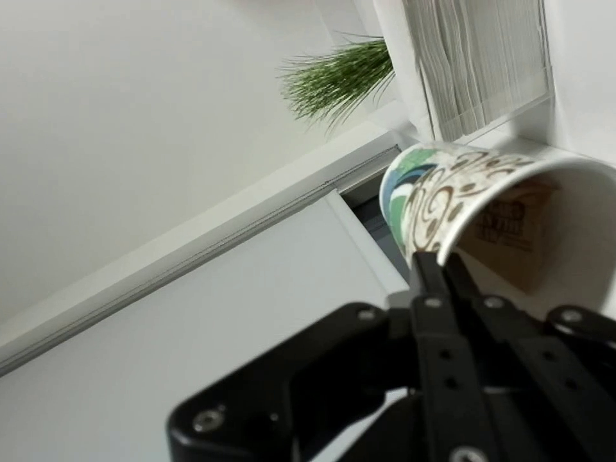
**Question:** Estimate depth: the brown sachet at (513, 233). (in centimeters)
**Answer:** Roughly 21.8 cm.

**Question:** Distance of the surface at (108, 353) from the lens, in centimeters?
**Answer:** Roughly 105.8 cm.

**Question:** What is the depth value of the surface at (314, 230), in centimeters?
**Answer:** Roughly 109.1 cm.

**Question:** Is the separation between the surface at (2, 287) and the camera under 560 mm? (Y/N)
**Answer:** N.

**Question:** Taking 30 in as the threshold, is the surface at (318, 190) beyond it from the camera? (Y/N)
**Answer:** Y.

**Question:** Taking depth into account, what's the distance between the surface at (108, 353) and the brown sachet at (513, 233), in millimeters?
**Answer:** Roughly 1026 mm.

